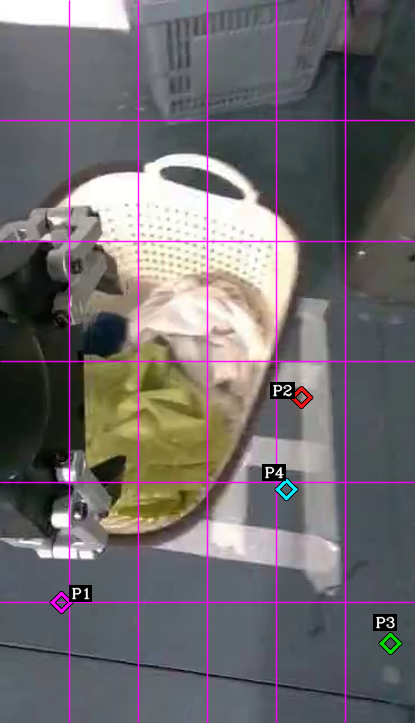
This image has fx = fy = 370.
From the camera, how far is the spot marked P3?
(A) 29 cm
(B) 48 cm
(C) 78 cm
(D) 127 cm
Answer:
B
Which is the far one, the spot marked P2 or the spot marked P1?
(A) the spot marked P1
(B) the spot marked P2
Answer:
B
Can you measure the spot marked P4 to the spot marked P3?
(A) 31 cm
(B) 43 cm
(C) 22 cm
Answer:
C
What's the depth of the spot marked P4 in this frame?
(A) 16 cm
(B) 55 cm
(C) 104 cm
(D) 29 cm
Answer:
B
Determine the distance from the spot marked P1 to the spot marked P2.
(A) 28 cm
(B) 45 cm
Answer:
B
